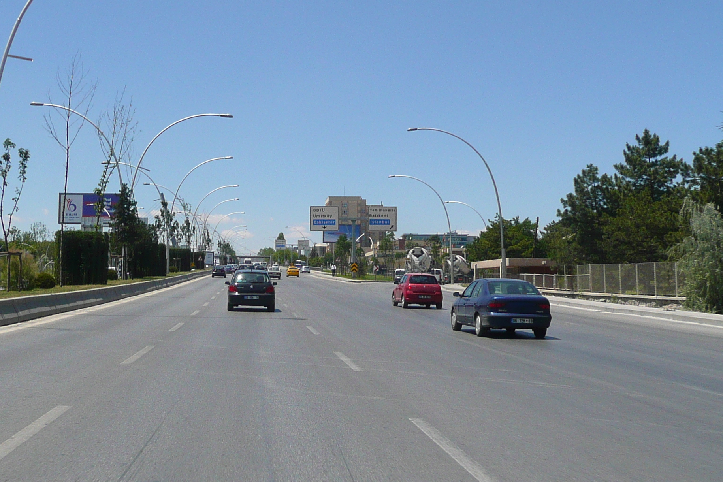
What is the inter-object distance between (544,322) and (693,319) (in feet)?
42.8

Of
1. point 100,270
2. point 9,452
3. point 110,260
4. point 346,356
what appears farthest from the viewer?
point 110,260

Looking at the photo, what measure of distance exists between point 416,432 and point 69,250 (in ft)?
135

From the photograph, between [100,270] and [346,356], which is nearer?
[346,356]

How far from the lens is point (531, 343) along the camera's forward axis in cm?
2015

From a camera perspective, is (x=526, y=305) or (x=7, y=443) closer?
(x=7, y=443)

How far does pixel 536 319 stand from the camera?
2107cm

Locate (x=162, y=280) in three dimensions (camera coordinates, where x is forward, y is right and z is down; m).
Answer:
(57.20, -13.74, 2.68)

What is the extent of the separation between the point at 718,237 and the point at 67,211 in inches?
1920

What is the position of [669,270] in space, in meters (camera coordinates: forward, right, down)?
(45.26, 16.05, 1.43)

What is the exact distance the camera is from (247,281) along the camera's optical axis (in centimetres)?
3057

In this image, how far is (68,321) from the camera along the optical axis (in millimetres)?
23085

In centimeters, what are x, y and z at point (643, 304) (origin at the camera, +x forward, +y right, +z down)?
(4797, 1555, 339)

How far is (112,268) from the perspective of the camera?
211ft

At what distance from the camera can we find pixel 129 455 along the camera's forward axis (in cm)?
704

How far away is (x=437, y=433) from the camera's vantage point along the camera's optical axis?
8.43 metres

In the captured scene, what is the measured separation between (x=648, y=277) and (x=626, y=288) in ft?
11.6

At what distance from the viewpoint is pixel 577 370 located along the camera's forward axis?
14.6m

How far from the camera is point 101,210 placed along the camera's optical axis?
5067cm

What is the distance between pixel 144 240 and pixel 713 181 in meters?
48.3

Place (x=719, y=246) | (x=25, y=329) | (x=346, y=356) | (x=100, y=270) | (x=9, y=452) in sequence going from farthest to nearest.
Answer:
1. (x=100, y=270)
2. (x=719, y=246)
3. (x=25, y=329)
4. (x=346, y=356)
5. (x=9, y=452)

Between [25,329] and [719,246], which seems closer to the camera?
[25,329]

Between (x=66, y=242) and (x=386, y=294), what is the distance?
21.2m
